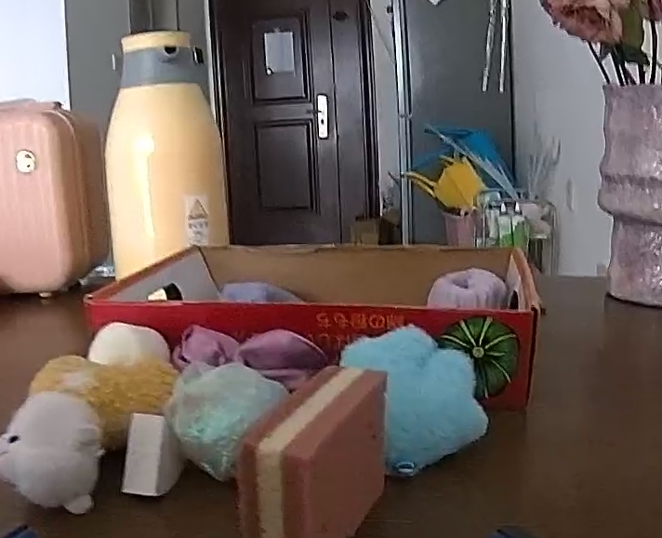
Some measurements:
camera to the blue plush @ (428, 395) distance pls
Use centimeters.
37.6 cm

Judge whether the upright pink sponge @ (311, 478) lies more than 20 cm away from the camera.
yep

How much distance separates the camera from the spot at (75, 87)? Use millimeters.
2970 mm

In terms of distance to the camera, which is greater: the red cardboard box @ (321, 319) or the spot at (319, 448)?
the red cardboard box @ (321, 319)

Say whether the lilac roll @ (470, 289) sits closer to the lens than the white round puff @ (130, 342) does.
nope

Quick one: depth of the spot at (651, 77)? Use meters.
0.672 m

